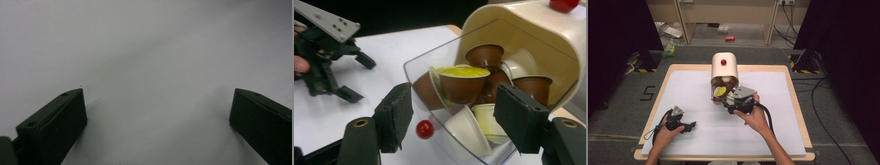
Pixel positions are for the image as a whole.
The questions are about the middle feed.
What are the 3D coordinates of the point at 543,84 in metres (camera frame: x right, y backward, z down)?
(0.114, -0.163, 0.003)

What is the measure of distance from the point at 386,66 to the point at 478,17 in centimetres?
26.2

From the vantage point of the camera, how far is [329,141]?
228 millimetres

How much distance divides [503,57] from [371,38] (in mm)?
376

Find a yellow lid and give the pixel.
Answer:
(463, 71)

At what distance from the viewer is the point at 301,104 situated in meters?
0.260

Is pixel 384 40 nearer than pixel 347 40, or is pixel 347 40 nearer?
pixel 347 40

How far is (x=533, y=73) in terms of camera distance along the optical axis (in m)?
0.180

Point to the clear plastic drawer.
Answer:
(431,73)

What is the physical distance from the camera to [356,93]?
0.264 m

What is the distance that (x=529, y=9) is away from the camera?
0.147 metres

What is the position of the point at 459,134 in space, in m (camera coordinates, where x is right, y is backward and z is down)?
(0.018, -0.135, 0.047)

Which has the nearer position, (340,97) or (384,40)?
(340,97)

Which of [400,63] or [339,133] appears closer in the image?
[339,133]

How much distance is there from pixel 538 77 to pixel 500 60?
0.051m

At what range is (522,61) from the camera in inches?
7.41

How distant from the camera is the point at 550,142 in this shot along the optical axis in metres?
0.063

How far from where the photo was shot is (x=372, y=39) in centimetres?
43.0

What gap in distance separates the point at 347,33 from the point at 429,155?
232mm
